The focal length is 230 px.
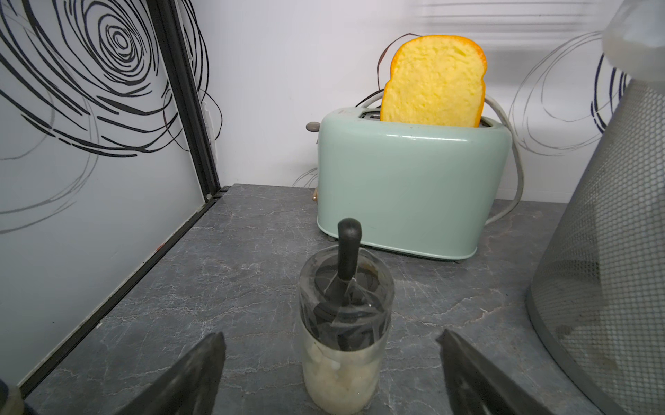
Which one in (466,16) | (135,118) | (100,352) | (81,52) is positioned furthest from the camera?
(466,16)

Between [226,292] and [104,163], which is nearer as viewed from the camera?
[226,292]

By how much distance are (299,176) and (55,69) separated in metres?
0.368

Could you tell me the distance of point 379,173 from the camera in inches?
10.63

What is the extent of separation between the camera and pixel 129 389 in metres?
0.193

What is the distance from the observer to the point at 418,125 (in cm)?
24.9

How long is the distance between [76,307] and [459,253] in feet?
1.553

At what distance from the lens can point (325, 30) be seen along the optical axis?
0.401m

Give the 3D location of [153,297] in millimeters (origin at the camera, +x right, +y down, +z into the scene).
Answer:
(-204, 94, 267)

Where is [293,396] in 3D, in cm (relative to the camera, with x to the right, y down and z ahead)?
(-3.0, 14.4, 19.0)

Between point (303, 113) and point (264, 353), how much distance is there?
399mm

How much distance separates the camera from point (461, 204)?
10.39 inches

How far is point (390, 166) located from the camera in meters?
0.263

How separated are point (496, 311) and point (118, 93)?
55.1 centimetres

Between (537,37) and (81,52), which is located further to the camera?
(537,37)

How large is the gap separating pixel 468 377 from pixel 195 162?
537 mm

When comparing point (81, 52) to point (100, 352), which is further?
point (81, 52)

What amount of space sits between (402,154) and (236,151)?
1.281ft

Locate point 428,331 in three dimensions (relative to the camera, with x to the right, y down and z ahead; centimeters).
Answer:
(10.1, 11.7, 23.8)

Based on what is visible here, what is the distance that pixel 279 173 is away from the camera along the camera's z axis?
20.92 inches

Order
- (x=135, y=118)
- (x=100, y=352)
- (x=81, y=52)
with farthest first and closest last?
1. (x=135, y=118)
2. (x=81, y=52)
3. (x=100, y=352)

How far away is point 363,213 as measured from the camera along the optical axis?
30.0 centimetres

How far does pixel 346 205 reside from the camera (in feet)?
0.993
